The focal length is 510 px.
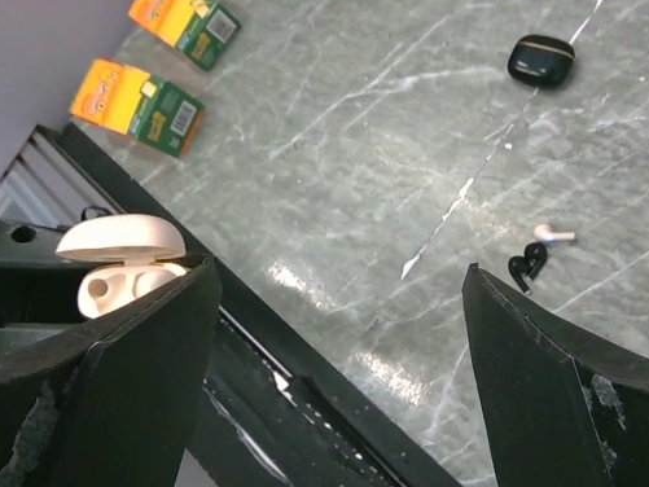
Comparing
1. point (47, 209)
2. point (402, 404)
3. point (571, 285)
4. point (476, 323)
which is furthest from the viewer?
point (47, 209)

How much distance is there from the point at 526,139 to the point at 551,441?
40.1 cm

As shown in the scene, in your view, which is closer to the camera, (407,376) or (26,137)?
(407,376)

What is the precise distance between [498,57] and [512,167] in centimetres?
11.0

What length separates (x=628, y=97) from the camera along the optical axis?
405mm

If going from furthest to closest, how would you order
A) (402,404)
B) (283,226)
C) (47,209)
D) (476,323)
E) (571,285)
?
(47,209) > (283,226) > (402,404) > (571,285) > (476,323)

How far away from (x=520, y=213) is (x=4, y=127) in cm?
65.3

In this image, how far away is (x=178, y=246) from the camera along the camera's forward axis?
0.623 ft

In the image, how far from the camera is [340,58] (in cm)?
53.3

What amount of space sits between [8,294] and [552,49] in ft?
1.397

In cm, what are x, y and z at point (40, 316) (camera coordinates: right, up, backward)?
(-13.0, -3.3, -24.3)

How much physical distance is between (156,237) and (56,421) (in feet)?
0.381

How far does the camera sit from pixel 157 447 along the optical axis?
0.111m

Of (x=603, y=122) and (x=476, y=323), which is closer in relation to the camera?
(x=476, y=323)

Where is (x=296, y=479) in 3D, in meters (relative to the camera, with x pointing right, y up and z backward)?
(-0.025, -0.210, -0.466)

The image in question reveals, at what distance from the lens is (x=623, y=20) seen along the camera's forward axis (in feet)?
1.371

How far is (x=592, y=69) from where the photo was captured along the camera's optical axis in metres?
0.421

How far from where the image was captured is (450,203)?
0.455 m

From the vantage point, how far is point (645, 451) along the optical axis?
0.180 feet

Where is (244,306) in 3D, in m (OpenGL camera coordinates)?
(-0.081, -0.063, -0.529)

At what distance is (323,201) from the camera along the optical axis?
511 millimetres

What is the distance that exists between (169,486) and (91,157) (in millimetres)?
637

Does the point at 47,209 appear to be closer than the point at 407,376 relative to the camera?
No
